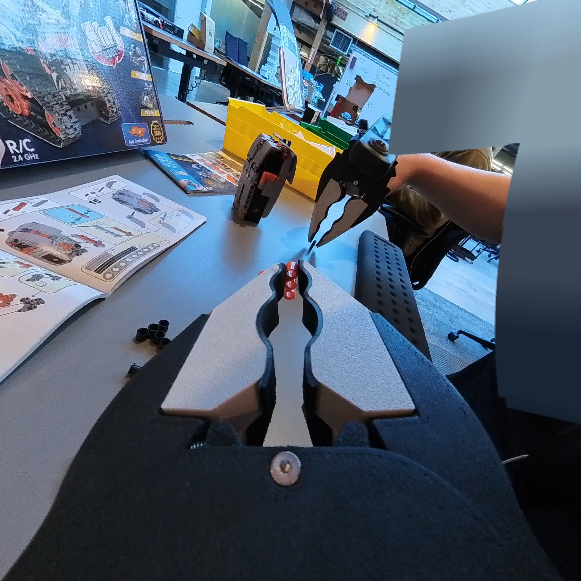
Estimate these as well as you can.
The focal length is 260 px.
depth of the spot at (199, 387)	0.070m.
measured distance the spot at (240, 167) to the spot at (199, 387)	0.578m.
depth of the spot at (43, 448)	0.132m.
the spot at (245, 382) compared to the spot at (240, 167), nearer	The spot at (245, 382).
the spot at (344, 330) or the spot at (345, 120) in front	The spot at (344, 330).
straight-line distance the spot at (273, 311) to the spot at (344, 330)	0.030m.
